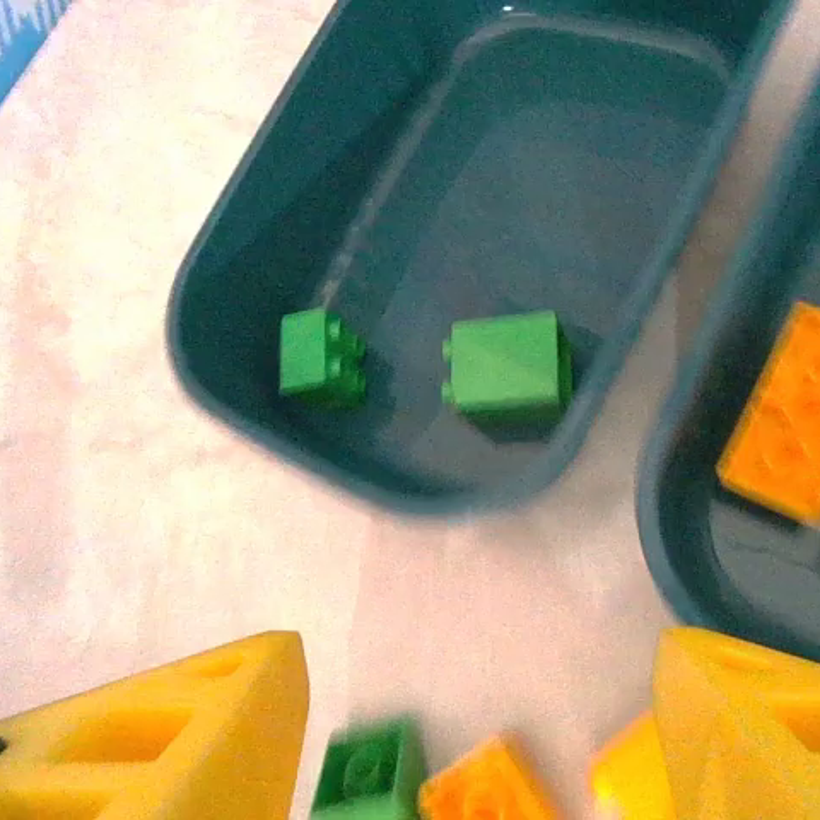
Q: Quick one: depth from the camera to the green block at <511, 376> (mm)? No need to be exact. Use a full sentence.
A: The green block at <511, 376> has a depth from the camera of 234 mm.
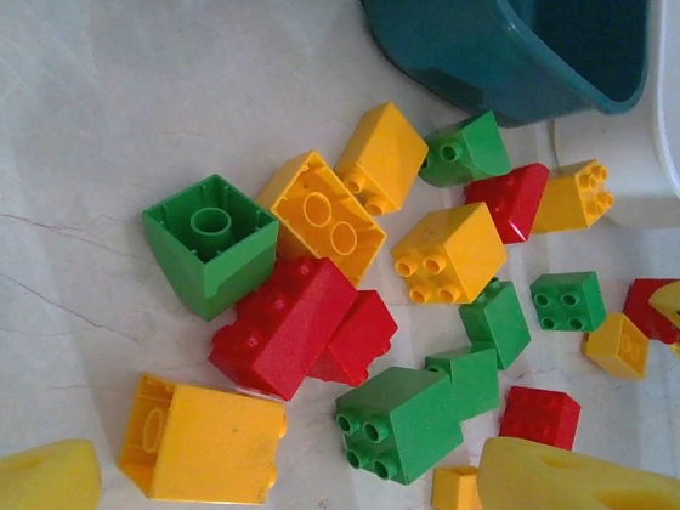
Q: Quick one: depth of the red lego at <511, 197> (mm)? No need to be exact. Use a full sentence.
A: The red lego at <511, 197> has a depth from the camera of 239 mm.
